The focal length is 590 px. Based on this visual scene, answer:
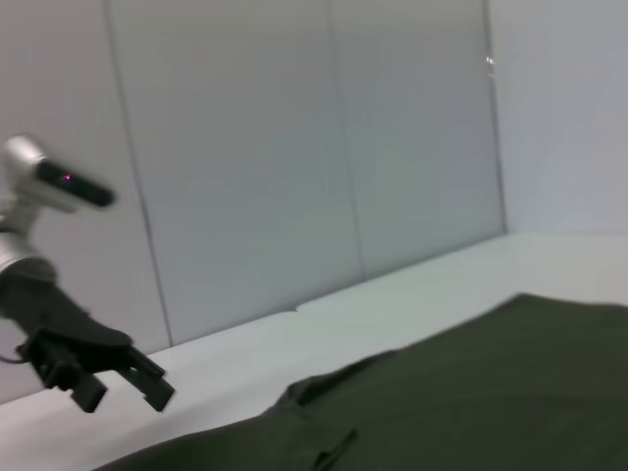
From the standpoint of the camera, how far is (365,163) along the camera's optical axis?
1.101 meters

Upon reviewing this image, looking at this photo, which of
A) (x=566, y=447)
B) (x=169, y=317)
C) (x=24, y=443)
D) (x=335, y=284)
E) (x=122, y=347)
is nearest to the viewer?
(x=566, y=447)

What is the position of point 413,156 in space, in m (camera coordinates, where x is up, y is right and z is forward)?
(0.158, 0.183, 1.159)

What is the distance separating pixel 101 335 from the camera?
55.2 centimetres

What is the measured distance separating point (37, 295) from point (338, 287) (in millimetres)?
611

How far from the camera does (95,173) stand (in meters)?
0.854

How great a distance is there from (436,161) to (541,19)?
1.056 feet

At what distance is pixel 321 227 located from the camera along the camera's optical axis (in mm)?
1062

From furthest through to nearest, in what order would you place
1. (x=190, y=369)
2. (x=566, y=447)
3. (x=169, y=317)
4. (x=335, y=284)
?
(x=335, y=284) > (x=169, y=317) > (x=190, y=369) > (x=566, y=447)

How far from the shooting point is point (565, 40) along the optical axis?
1.097 meters

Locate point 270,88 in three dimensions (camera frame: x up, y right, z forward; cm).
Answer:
(24.6, -8.2, 98.5)

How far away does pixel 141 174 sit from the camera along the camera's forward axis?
2.912 feet

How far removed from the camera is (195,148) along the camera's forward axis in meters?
0.927

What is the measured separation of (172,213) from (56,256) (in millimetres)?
174

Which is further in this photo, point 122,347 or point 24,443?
point 24,443

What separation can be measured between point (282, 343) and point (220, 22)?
0.504m

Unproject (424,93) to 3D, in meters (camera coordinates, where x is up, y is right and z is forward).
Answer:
(0.279, 0.203, 1.158)

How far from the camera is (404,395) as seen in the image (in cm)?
58.4

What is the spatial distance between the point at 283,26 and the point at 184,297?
0.472 metres

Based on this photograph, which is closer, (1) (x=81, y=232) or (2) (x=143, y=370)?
(2) (x=143, y=370)

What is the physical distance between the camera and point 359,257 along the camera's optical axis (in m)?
1.113

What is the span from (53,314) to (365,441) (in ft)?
0.987

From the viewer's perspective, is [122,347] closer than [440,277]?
Yes
